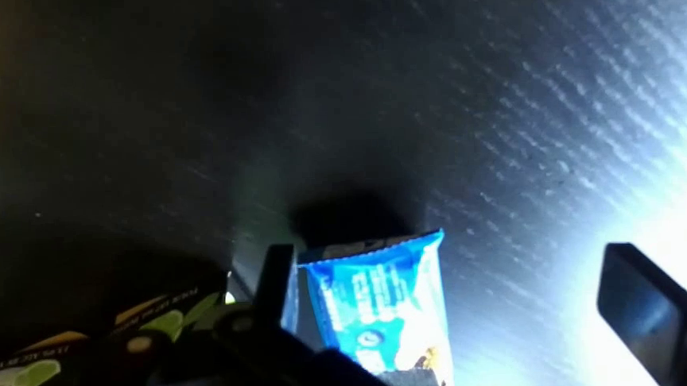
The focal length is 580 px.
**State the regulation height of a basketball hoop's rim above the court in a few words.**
10 feet (about 3.05 m)

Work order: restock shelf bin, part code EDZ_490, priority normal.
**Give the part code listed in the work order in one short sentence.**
The part code is EDZ_490.

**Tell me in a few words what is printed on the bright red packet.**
The packet is blue, not red.

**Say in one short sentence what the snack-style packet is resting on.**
The packet is resting on a dark, shiny surface.

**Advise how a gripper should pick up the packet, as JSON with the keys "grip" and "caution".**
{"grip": "pinch gently across the sides", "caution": "avoid crushing the contents or tearing the wrapper"}

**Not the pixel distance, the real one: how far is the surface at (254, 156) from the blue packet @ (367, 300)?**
5.8 cm

